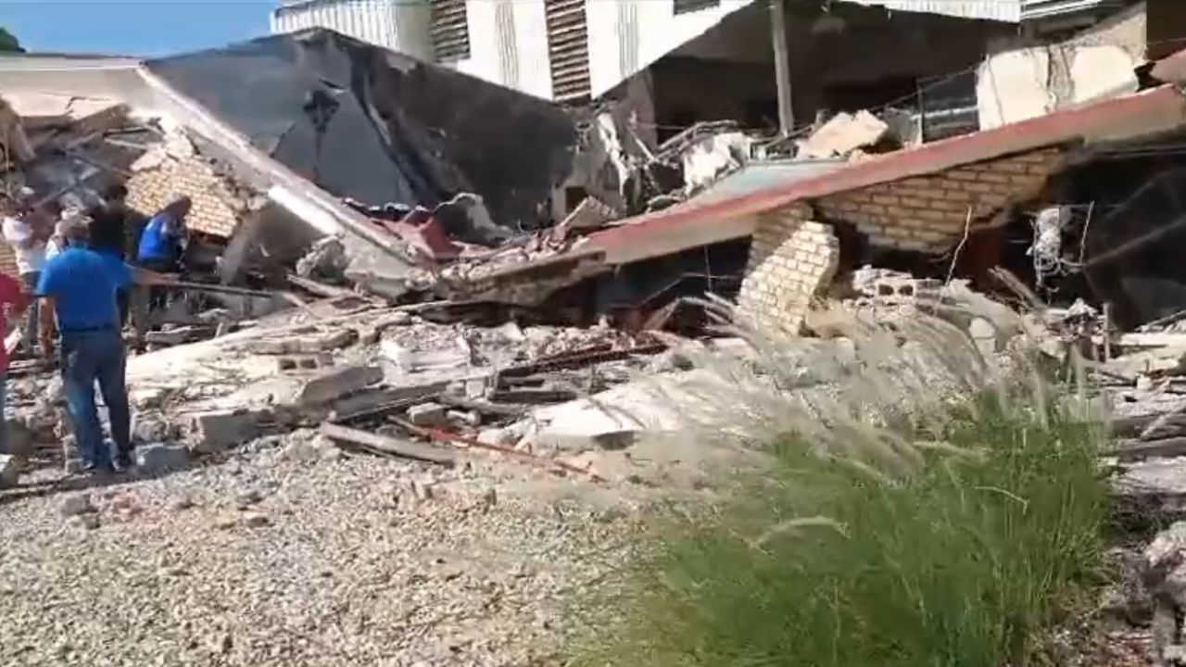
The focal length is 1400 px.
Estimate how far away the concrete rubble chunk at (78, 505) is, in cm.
813.3
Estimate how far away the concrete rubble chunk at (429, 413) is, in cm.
960.9
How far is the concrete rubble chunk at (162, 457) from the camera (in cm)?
914.8
